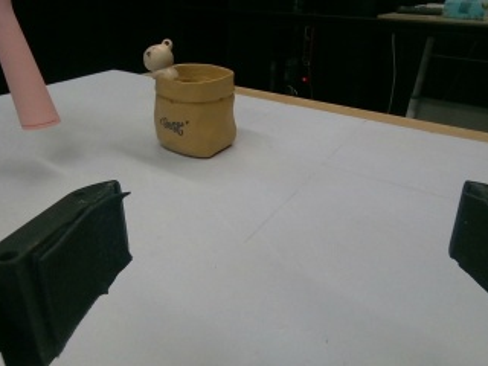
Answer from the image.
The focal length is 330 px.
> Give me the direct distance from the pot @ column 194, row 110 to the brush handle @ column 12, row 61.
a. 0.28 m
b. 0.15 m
b
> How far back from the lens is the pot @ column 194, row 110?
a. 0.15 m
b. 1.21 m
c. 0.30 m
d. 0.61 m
c
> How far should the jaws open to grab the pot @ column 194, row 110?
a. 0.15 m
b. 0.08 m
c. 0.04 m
b
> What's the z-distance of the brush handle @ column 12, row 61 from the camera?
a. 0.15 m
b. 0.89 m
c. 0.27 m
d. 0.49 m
c
